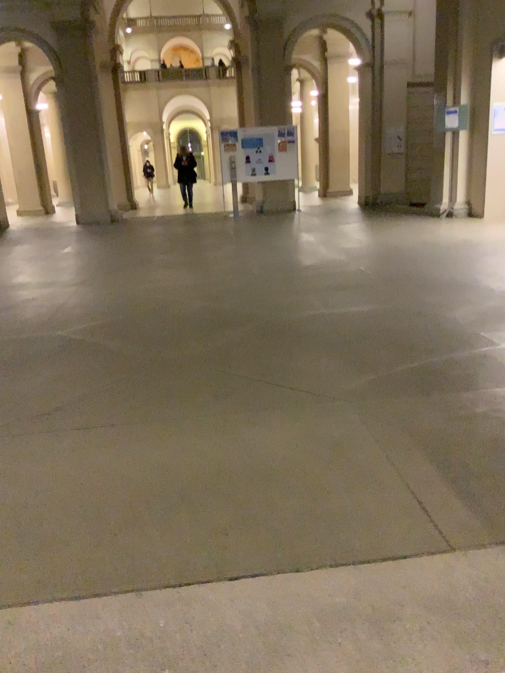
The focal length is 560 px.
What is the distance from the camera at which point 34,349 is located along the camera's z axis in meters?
3.46

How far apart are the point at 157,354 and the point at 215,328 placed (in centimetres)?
57

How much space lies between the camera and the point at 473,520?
1601mm

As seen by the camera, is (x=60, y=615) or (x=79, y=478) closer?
(x=60, y=615)

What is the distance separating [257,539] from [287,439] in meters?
0.62

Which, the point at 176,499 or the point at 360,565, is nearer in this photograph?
the point at 360,565

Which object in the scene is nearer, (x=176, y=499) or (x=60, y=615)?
(x=60, y=615)

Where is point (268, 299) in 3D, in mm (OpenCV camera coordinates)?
(133, -231, 4383)

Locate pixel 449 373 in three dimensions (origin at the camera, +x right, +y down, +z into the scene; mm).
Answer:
(963, 215, 2707)

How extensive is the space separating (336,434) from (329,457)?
0.63 feet

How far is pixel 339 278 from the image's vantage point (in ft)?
16.4

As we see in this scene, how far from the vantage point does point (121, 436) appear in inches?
88.7

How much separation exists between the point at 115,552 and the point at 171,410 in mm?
966

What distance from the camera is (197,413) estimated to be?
244 centimetres

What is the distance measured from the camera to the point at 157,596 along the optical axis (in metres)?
1.38

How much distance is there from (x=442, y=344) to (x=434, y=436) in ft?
3.80

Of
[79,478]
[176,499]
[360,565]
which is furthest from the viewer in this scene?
[79,478]

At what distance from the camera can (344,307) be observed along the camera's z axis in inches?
160

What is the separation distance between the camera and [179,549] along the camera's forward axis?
5.09ft

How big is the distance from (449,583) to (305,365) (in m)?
1.64

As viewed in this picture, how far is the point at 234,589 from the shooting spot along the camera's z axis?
1390 mm

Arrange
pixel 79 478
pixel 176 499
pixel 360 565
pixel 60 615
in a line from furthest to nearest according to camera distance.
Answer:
1. pixel 79 478
2. pixel 176 499
3. pixel 360 565
4. pixel 60 615

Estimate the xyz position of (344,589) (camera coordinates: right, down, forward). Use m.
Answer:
(0.23, 0.64, 1.37)
